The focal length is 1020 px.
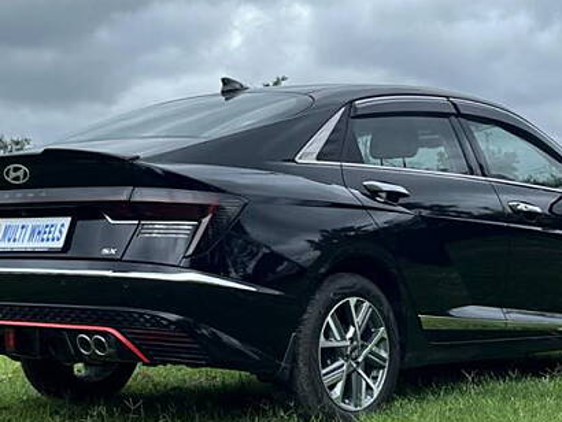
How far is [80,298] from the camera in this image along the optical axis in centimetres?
395

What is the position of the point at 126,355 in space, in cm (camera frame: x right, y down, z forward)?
(-59, 55, 388)

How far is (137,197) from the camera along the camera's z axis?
3903 millimetres

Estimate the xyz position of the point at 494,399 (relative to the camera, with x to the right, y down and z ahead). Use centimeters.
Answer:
(102, 91, 483)

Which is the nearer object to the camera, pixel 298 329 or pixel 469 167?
pixel 298 329

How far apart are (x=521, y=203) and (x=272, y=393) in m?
1.67

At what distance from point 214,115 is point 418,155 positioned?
1.05 metres

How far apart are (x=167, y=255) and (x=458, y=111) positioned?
2.18 meters

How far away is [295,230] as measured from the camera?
414 cm

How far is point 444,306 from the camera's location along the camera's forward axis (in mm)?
4869

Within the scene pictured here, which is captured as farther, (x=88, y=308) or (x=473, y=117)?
(x=473, y=117)

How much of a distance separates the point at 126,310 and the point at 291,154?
3.37ft

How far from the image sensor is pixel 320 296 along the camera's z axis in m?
4.25

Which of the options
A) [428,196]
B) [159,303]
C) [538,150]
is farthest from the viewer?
[538,150]

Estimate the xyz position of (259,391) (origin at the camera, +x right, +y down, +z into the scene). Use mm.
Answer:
(-115, 971, 5444)

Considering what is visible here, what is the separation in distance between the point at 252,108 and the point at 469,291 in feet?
4.62

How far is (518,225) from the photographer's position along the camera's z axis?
5.33 m

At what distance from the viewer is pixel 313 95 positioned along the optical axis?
4835 millimetres

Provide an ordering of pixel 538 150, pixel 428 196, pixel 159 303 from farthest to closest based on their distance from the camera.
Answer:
pixel 538 150
pixel 428 196
pixel 159 303

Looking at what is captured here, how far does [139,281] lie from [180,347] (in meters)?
0.29

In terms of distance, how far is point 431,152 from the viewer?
16.8ft

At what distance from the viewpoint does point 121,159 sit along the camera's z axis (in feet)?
12.9

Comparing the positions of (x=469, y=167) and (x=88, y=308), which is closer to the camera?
(x=88, y=308)
